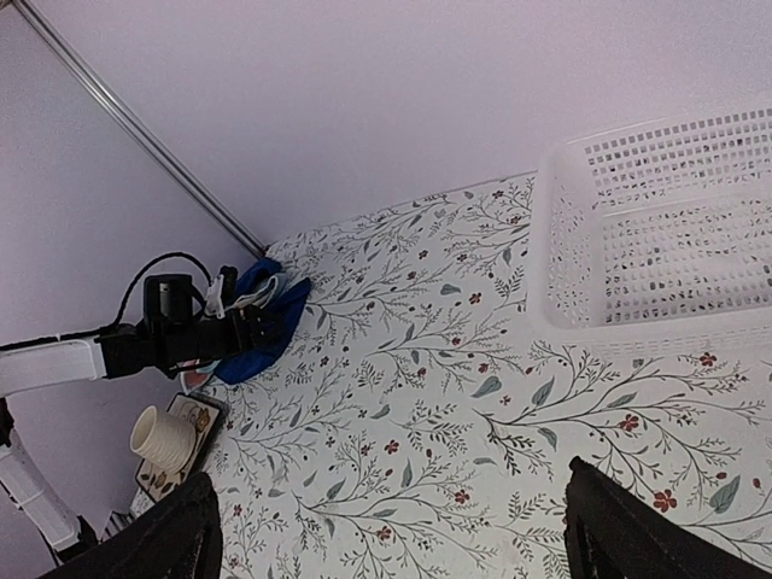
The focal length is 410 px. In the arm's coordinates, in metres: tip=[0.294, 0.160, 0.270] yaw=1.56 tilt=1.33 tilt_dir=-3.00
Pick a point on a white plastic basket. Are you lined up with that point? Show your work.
White plastic basket: at (649, 252)
Where the gripper would land if it went straight down: (580, 566)
Error right in the image ≈ 0.165 m
Error up in the image ≈ 0.268 m
Image right, in the arm's axes = (cos(yaw), sin(yaw)) = (cos(1.56), sin(1.56)) = (0.011, 1.000)
Image up, in the arm's axes = (-sin(yaw), cos(yaw)) = (-1.000, 0.011)
Move = error right × image right + error up × image up = 0.165 × (0.011, 1.000) + 0.268 × (-1.000, 0.011) = (-0.266, 0.168) m
Target = tip + move = (0.294, 0.160) + (-0.266, 0.168) = (0.028, 0.328) m
Distance to move = √((-0.266)² + 0.168²) = 0.315 m
Lined up (within 0.02 m)? 0.315 ≥ 0.02, so no
